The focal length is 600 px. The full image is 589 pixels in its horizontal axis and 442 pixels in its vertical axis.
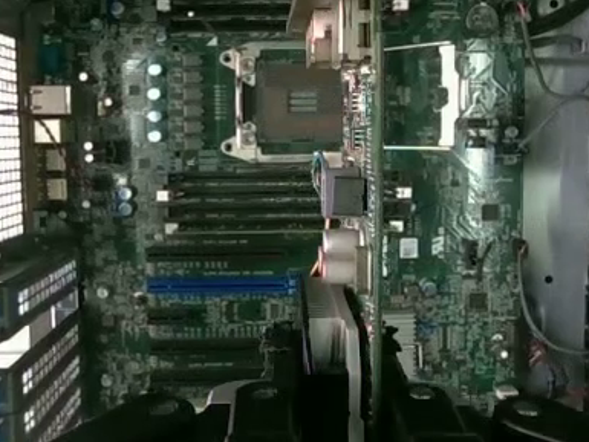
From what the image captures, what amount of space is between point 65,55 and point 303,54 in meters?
0.15

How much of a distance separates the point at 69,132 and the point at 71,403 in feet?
0.54

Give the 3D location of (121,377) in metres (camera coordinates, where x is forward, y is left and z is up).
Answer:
(0.404, 0.113, -0.102)

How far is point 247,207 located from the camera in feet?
1.27

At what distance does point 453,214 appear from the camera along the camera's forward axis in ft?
1.29

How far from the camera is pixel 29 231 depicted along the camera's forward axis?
1.159ft

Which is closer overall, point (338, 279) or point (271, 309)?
point (338, 279)

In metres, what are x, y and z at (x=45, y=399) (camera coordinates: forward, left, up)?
(0.331, 0.134, -0.096)

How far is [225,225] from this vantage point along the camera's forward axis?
0.39 m

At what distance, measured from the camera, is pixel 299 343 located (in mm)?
138

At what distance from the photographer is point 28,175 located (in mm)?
353

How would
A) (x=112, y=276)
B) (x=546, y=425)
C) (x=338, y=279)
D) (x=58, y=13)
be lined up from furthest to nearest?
(x=112, y=276) → (x=58, y=13) → (x=338, y=279) → (x=546, y=425)

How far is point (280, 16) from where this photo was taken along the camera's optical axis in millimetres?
370

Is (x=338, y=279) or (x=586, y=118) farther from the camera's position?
(x=586, y=118)

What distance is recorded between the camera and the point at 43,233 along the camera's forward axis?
0.37 meters

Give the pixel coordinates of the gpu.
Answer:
[370, 198]

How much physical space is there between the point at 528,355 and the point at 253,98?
0.25 meters

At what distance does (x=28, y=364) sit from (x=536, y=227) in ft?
1.05
